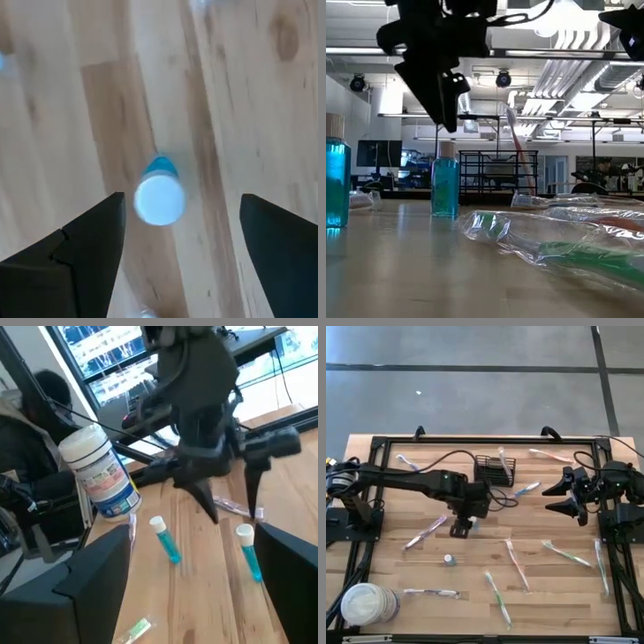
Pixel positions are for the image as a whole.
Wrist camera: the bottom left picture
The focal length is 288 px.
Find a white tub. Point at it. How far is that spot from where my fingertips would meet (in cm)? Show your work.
Where the fingertips would meet: pixel (197, 533), depth ≈ 10.9 cm
White tub: pixel (99, 472), depth ≈ 61.4 cm
Forward = object depth - fingertip depth = 61.4 - 10.9 = 50.5 cm
Right of the fingertips ≈ -16.2 cm
Down from the fingertips ≈ -4.5 cm
Total distance = sqrt(forward^2 + right^2 + down^2) = sqrt(50.5^2 + (-16.2)^2 + (-4.5)^2) = 53.2 cm
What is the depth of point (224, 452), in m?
0.275
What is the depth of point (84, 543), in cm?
66.7
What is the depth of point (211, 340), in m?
0.232
